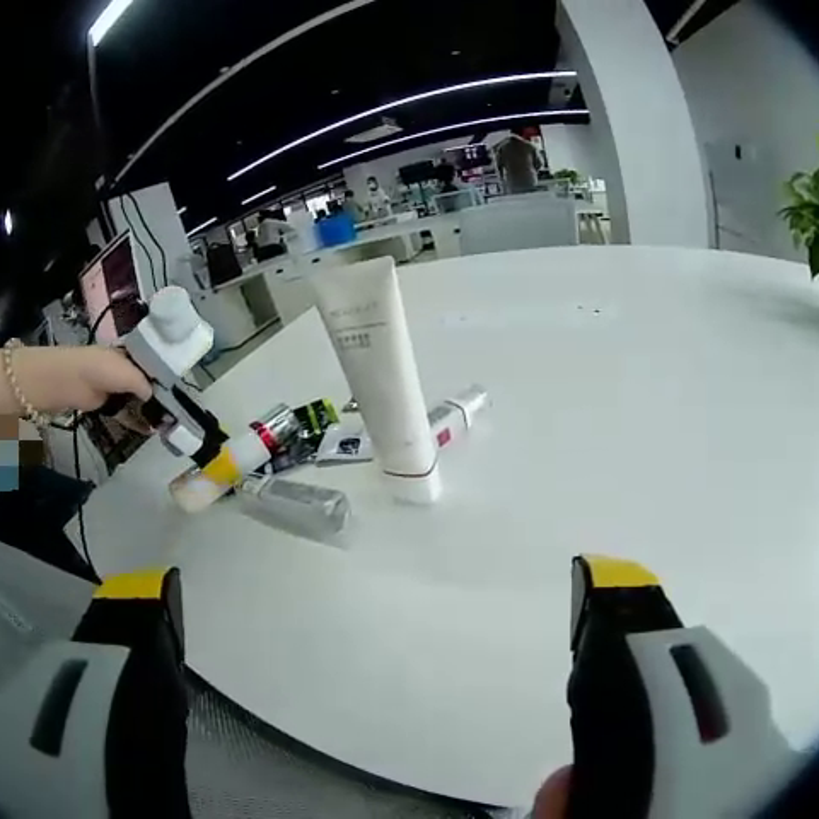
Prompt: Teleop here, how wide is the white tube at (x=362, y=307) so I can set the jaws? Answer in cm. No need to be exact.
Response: About 4 centimeters.

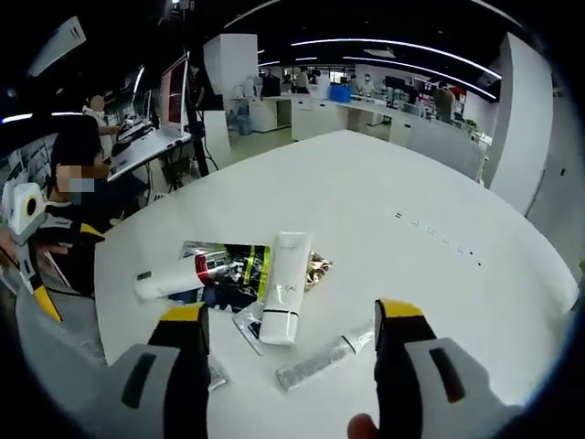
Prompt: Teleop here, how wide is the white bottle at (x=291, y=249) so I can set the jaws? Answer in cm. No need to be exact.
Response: About 4 centimeters.

